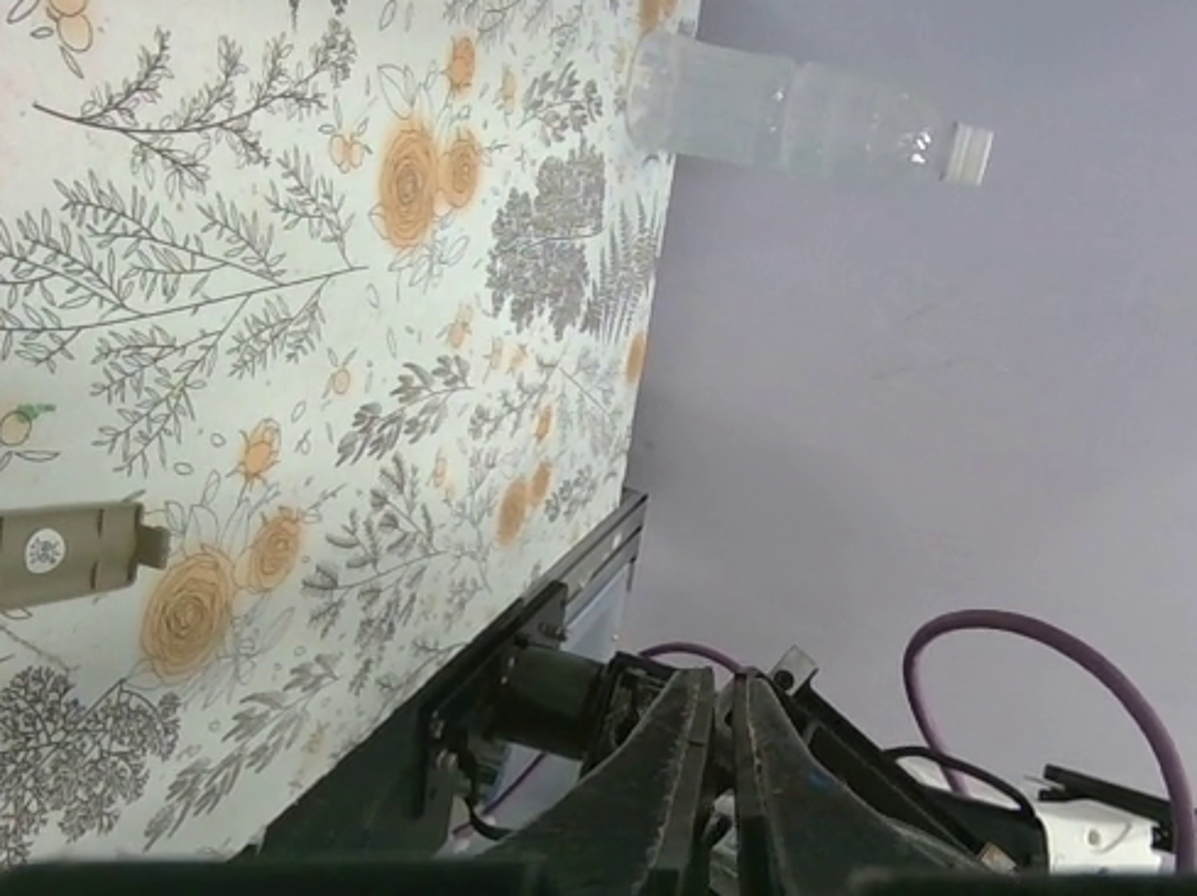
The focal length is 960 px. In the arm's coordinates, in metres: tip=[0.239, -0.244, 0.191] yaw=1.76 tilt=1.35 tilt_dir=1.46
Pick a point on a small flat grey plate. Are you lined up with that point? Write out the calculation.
Small flat grey plate: at (52, 554)
Going straight down, the gripper lands: left of the image
Offset right in the image ≈ 0.015 m
Offset up in the image ≈ -0.065 m
Image right, in the arm's axes = (cos(yaw), sin(yaw)) = (cos(1.76), sin(1.76)) = (-0.188, 0.982)
Image up, in the arm's axes = (-sin(yaw), cos(yaw)) = (-0.982, -0.188)
Move = offset right · image right + offset up · image up = 0.015 · (-0.188, 0.982) + (-0.065) · (-0.982, -0.188) = (0.061, 0.027) m
New position = tip + move = (0.239, -0.244) + (0.061, 0.027) = (0.300, -0.217) m
Distance to move = √(0.061² + 0.027²) = 0.067 m
Lined up (within 0.02 m)? 0.067 ≥ 0.02, so no
